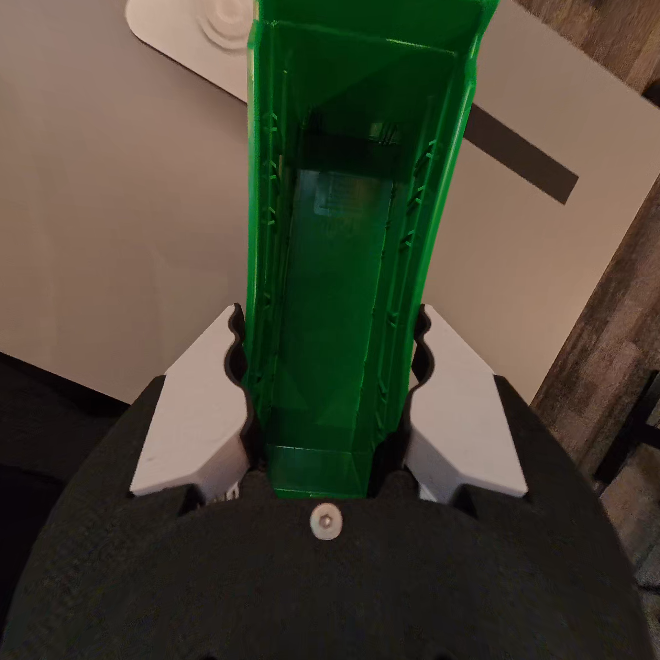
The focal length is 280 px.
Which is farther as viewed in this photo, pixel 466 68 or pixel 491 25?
pixel 491 25

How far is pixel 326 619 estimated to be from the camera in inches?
1.54

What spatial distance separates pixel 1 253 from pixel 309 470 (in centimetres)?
49.3

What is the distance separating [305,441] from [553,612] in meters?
0.20

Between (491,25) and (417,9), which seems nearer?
(417,9)

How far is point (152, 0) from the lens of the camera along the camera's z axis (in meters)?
0.35

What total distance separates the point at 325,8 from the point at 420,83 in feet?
0.20

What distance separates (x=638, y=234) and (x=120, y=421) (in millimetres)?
1803

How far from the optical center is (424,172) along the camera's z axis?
151 mm

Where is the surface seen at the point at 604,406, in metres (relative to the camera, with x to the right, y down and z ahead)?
(1.243, 0.346, 1.254)

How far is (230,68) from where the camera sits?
36.4 cm

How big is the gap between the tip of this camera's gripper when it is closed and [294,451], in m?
0.14

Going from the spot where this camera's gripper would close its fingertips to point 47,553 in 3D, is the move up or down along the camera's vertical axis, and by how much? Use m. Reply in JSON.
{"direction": "down", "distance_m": 0.054}

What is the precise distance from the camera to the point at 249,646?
0.04 m

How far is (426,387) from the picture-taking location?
83 mm

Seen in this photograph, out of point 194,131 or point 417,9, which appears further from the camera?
point 194,131

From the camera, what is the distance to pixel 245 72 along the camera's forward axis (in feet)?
1.20

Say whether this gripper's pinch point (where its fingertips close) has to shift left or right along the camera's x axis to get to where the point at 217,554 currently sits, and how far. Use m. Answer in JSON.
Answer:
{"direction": "left", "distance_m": 0.019}

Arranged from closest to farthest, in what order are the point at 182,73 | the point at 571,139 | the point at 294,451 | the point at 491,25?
1. the point at 294,451
2. the point at 182,73
3. the point at 491,25
4. the point at 571,139

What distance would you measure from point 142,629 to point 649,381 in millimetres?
1912

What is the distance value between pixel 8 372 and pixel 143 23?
50.0 centimetres

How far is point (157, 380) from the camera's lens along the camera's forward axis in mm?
83

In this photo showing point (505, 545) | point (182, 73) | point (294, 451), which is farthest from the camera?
point (182, 73)

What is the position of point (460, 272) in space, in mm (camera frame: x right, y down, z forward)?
(202, -89, 429)

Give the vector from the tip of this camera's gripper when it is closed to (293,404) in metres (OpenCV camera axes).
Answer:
(-0.030, 0.076, 0.074)

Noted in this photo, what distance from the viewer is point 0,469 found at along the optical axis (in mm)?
390

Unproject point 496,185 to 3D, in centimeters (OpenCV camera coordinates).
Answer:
(25.2, -21.8, 41.8)
